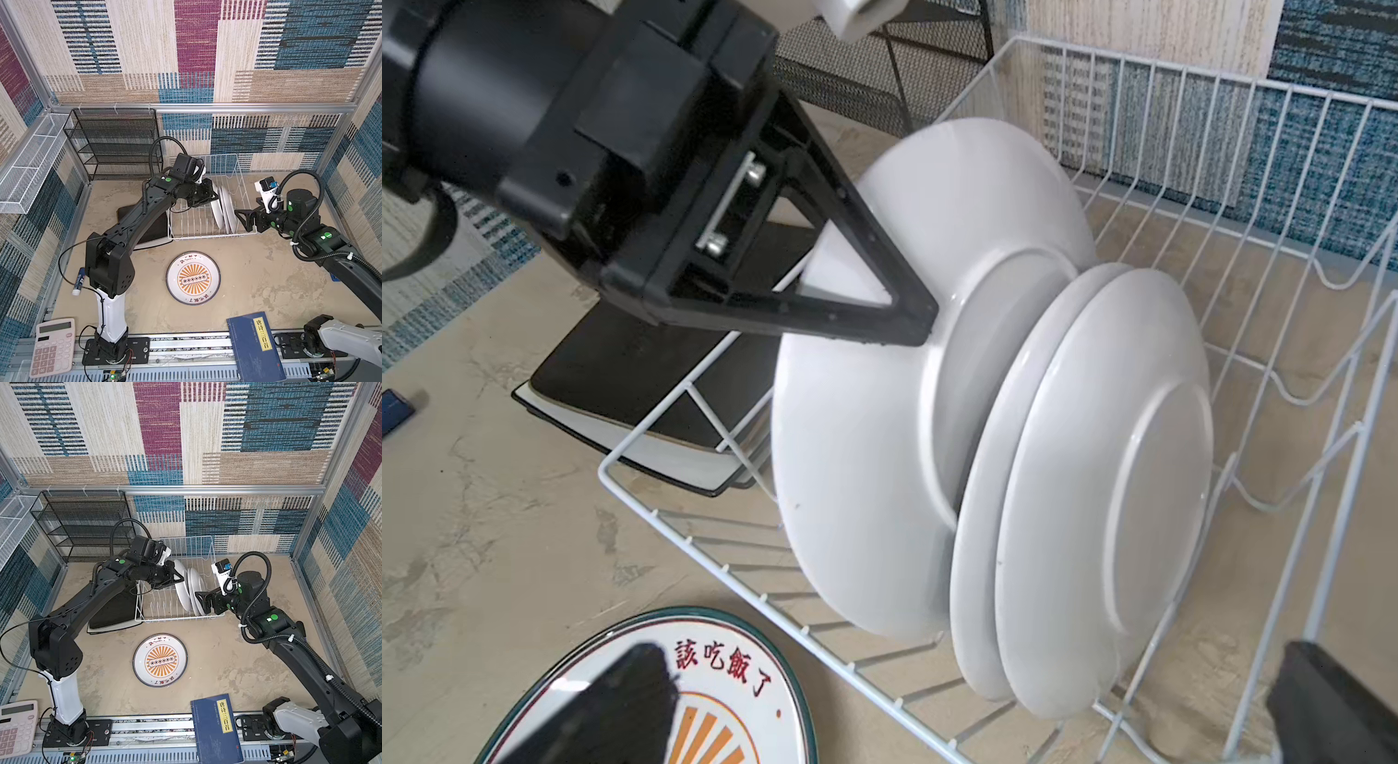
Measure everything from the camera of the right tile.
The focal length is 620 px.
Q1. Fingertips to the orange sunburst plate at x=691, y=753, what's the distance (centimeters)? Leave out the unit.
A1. 33.3

